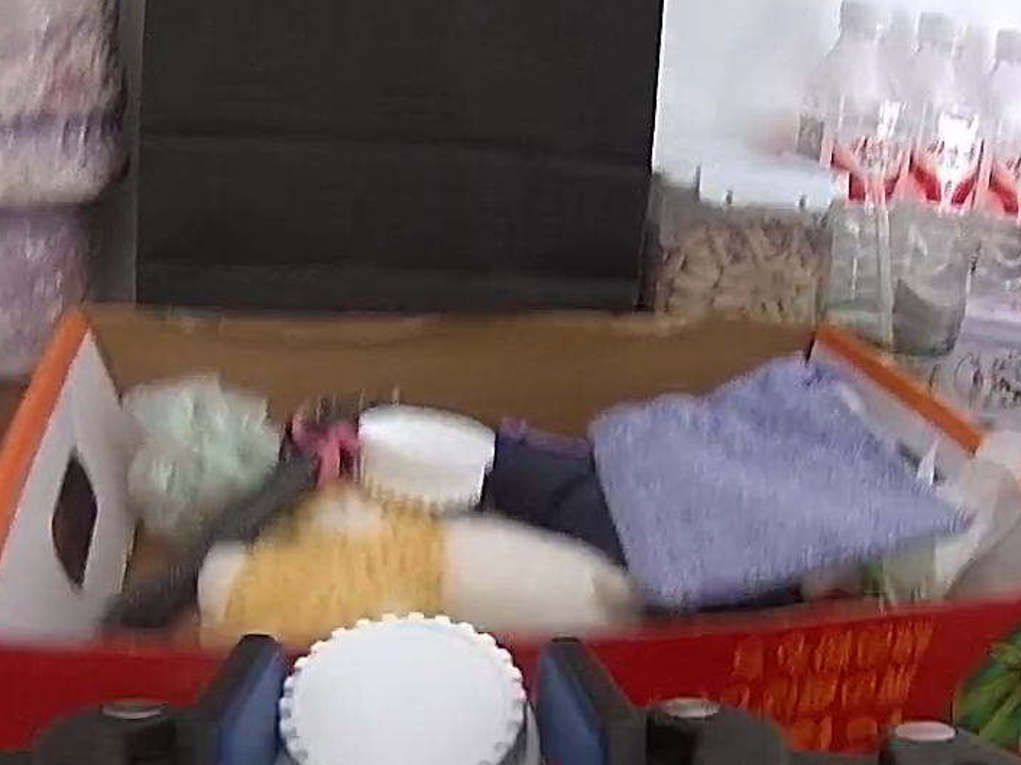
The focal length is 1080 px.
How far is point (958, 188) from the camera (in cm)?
60.7
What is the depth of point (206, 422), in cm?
37.6
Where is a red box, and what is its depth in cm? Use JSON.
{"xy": [830, 671], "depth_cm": 25.0}
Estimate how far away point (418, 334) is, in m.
0.439
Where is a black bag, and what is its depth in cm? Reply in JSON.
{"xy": [404, 38], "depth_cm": 50.0}
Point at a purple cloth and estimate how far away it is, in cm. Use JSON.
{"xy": [757, 492], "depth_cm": 31.7}
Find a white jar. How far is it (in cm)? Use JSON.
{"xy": [420, 453], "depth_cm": 31.4}
